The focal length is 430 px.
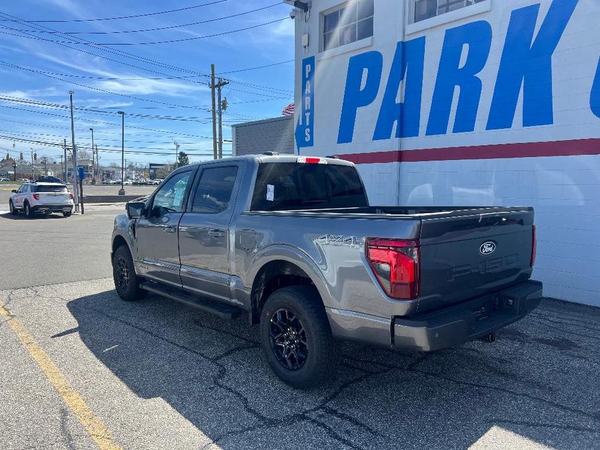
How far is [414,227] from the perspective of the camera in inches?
110

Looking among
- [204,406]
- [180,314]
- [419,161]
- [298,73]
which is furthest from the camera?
[298,73]

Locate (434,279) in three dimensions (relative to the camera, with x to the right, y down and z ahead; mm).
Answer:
(914, 371, 2914)

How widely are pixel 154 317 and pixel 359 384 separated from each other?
116 inches

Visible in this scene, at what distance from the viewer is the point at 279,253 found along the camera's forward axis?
3.60 metres

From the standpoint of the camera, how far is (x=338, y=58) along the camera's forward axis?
1004cm

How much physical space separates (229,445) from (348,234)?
62.9 inches

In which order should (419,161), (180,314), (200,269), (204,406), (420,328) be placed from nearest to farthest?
(420,328) < (204,406) < (200,269) < (180,314) < (419,161)

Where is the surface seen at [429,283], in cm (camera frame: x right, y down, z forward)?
(87, 39, 289)

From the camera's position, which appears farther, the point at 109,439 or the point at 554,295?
the point at 554,295

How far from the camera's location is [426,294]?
9.48ft

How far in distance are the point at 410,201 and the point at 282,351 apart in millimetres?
5670

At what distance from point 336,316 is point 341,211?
1821 millimetres

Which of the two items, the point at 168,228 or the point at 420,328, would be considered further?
the point at 168,228

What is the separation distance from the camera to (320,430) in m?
2.96

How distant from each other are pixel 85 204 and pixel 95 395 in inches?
1299

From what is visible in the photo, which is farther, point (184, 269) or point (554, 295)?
point (554, 295)

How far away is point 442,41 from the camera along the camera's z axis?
785 centimetres

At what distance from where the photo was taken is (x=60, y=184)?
70.2ft

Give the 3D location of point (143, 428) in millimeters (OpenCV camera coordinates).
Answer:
(-1073, 1400, 2953)

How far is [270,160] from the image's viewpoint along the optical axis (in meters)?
4.28

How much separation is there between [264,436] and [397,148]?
685 centimetres

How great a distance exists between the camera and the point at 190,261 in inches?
185
